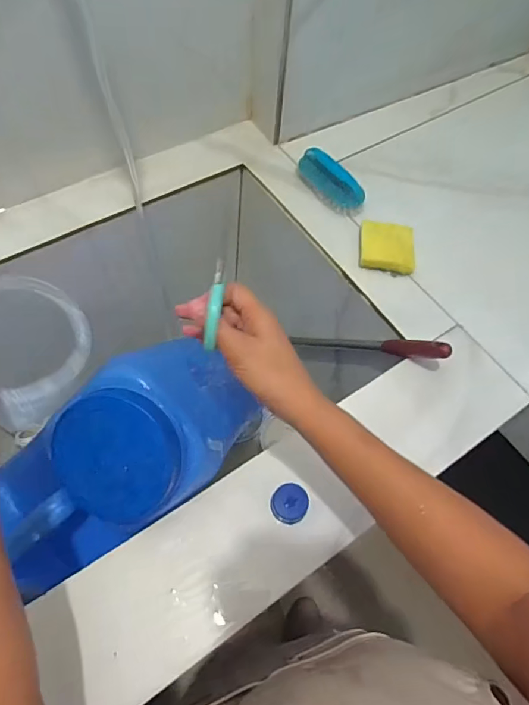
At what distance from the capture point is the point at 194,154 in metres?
0.743

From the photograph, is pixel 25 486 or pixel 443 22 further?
pixel 443 22

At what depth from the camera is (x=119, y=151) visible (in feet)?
2.229

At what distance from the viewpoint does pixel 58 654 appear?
39.3 cm

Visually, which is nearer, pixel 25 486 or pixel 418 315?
pixel 25 486

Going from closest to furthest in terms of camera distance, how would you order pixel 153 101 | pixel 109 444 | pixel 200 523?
pixel 109 444 < pixel 200 523 < pixel 153 101

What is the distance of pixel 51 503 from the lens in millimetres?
434

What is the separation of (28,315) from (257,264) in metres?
0.483

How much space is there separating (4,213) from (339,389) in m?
0.576

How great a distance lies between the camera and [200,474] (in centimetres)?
45.3

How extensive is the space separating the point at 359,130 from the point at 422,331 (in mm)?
405

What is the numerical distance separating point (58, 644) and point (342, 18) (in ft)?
2.724

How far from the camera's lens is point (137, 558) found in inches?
17.24

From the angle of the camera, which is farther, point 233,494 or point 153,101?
point 153,101

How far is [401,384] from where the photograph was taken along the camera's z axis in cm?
56.3

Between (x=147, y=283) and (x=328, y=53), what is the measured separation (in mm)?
434

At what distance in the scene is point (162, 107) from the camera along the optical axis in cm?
67.9

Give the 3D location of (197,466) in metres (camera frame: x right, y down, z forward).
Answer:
(-0.066, 0.113, 0.445)

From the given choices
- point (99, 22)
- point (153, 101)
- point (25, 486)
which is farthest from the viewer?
point (153, 101)

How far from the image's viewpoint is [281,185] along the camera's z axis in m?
0.711

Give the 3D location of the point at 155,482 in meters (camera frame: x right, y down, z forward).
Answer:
(-0.100, 0.119, 0.410)

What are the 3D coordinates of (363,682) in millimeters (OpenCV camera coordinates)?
(76, 255, 342)

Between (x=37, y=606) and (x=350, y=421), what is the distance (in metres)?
0.335
